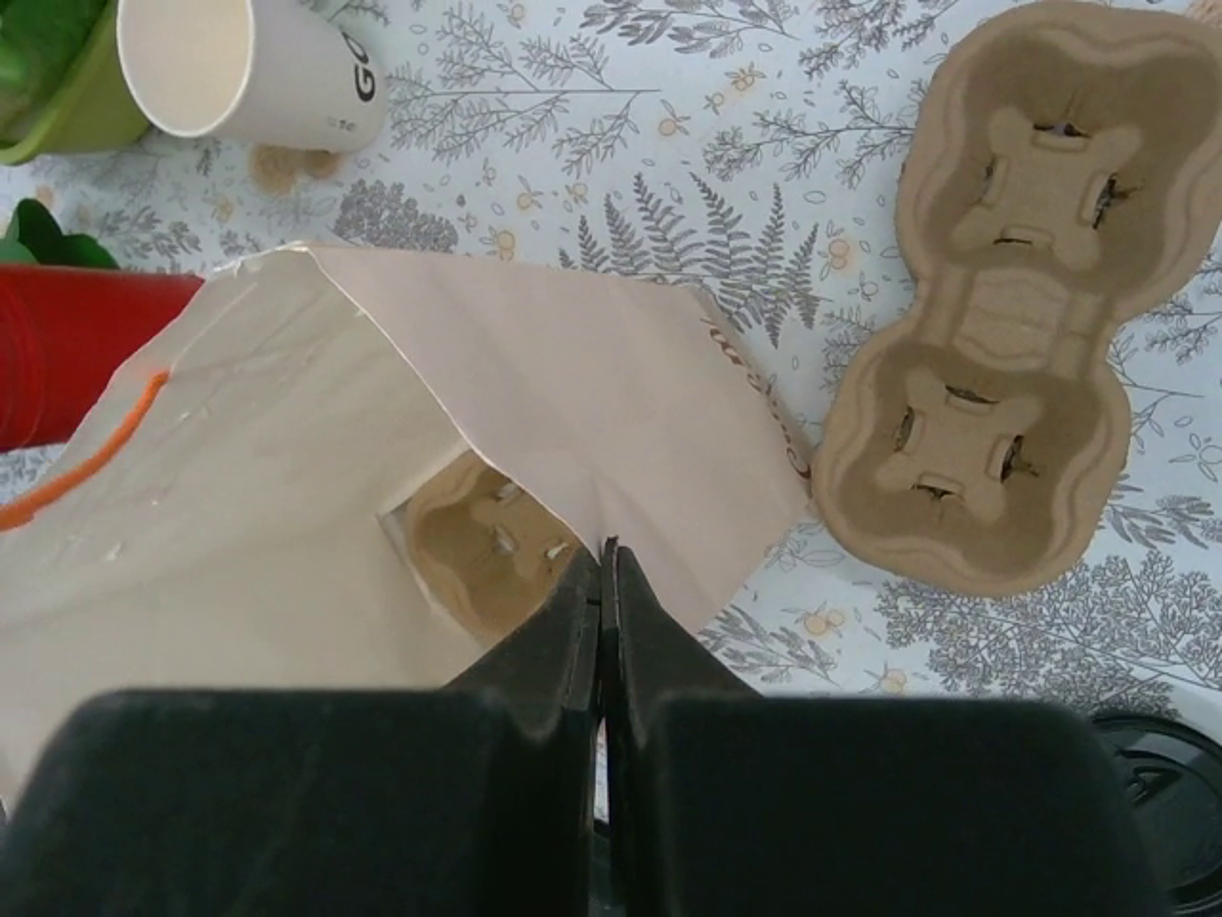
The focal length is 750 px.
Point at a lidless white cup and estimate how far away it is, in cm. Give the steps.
Pixel: (260, 71)
Opposite edges: (125, 76), (382, 76)
Span in the image = 382 - 125 = 257 px
Actual span ≈ 12.7 cm
Depth = focal length · actual span / span in the image = 750 · 12.7 / 257 = 37.1 cm
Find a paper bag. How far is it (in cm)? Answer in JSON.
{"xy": [222, 554], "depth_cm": 26.6}
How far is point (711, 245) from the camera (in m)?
0.38
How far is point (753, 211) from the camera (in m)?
0.37
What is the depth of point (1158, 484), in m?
0.32
